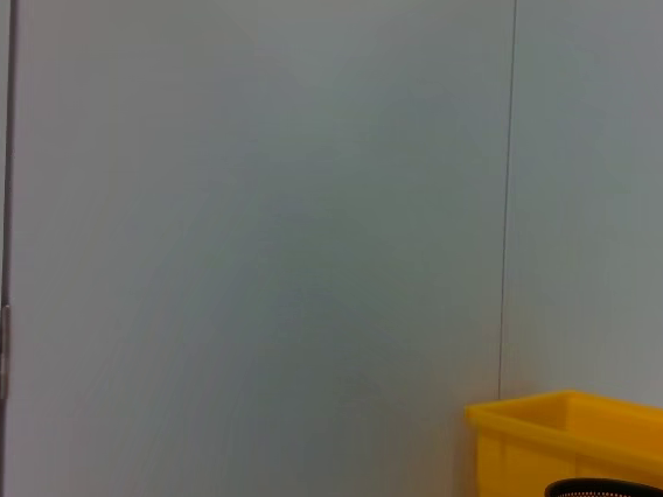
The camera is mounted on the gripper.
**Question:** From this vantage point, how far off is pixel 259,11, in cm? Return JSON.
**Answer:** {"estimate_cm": 42.7}

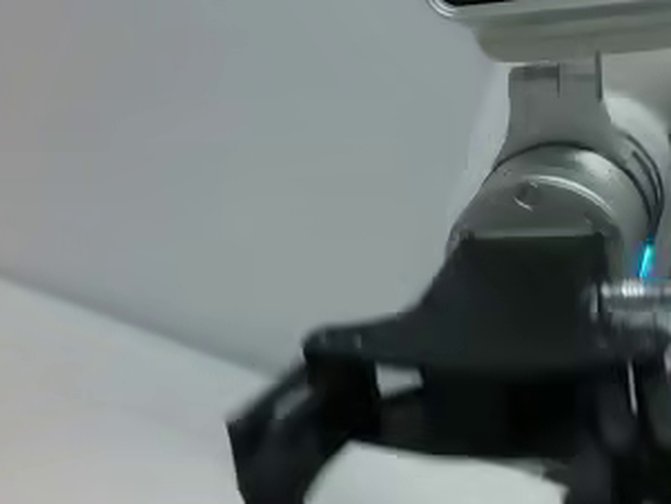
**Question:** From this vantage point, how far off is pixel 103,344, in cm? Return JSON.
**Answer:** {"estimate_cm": 78.0}

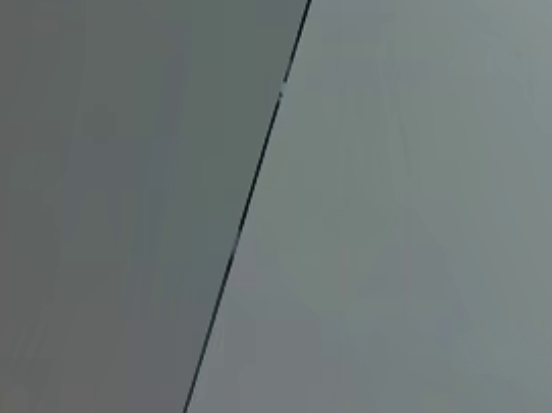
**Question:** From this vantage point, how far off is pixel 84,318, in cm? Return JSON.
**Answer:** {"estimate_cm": 71.5}

